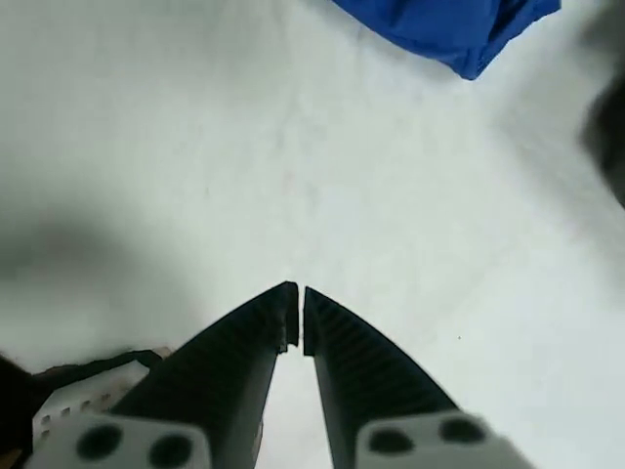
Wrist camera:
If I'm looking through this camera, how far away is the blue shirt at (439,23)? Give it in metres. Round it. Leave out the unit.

0.18

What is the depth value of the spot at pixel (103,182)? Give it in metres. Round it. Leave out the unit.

0.21

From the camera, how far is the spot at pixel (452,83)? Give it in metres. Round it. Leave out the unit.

0.20

